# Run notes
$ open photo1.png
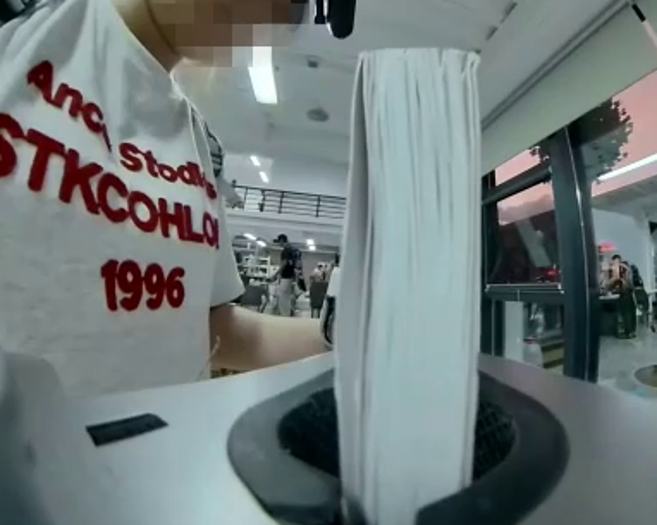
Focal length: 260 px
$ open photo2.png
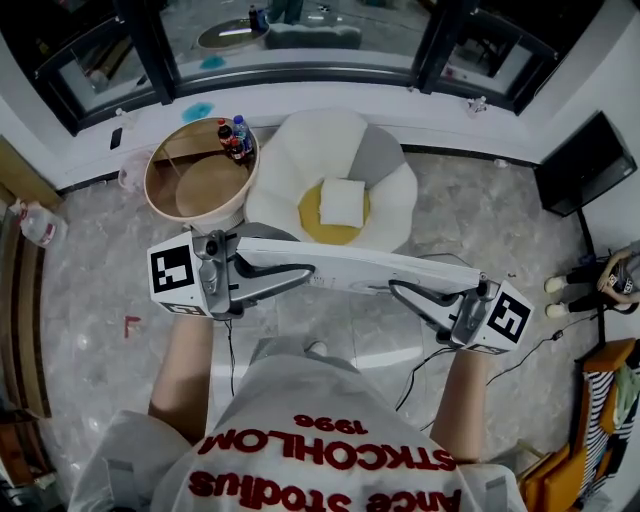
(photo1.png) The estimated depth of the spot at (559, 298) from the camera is 47.9 in.
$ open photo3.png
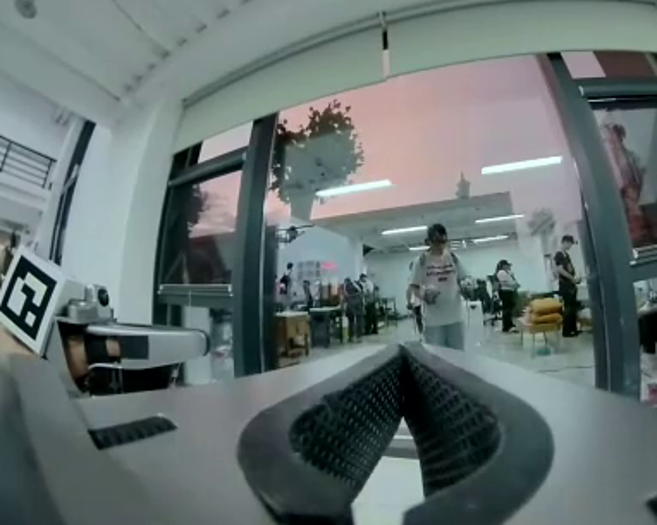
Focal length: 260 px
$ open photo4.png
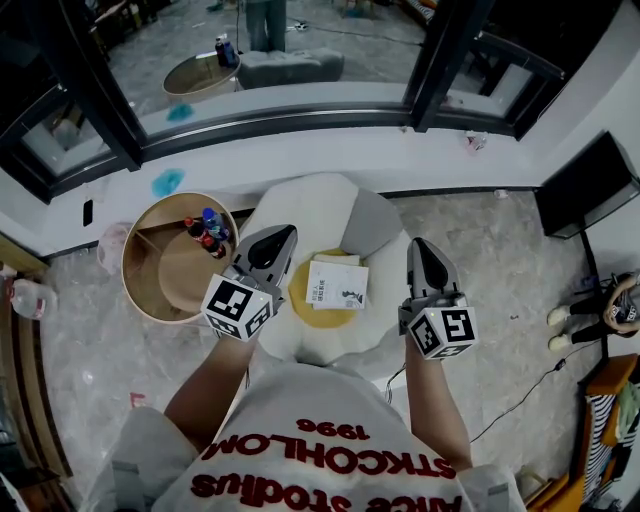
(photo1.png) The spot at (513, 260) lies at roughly 68.5 in from the camera.
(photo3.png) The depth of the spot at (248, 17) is 52.3 in.
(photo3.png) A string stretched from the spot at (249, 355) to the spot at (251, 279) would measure 16.1 in.
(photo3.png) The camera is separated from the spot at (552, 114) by 33.3 in.
